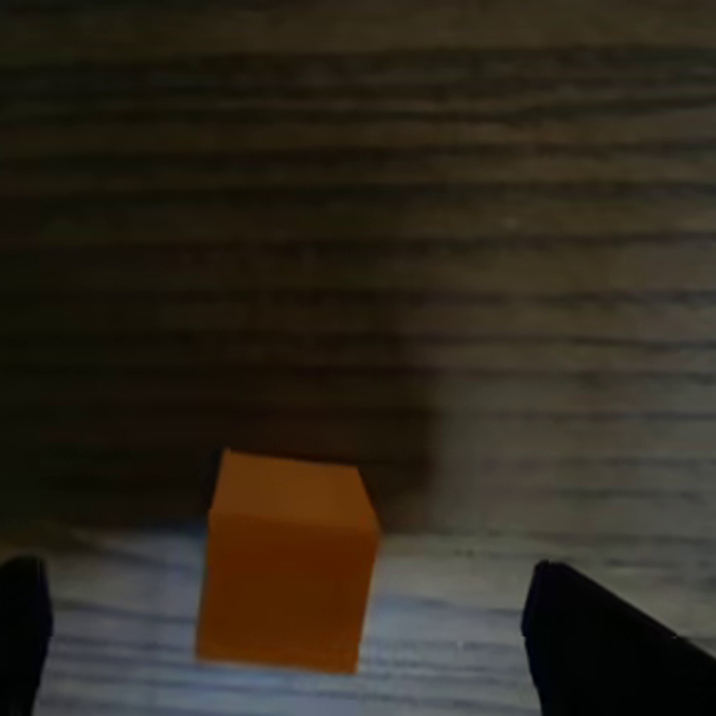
The lateral and vertical move bringing the gripper in line with the orange cube is 0.0 cm right and 0.2 cm up.
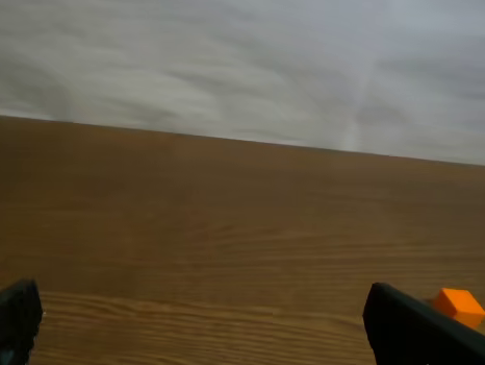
The lateral and vertical move bringing the gripper in line with the orange cube at pixel column 459, row 305 is 22.5 cm right and 16.2 cm down.
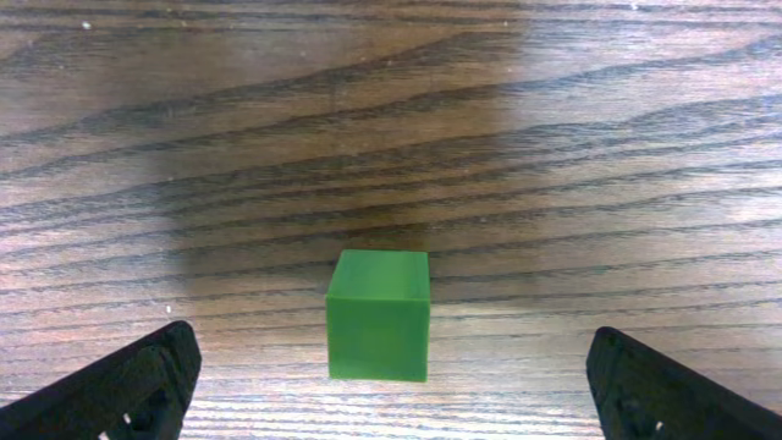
The lateral and vertical move bringing the gripper in line with the green cube is 0.2 cm left and 1.0 cm up.
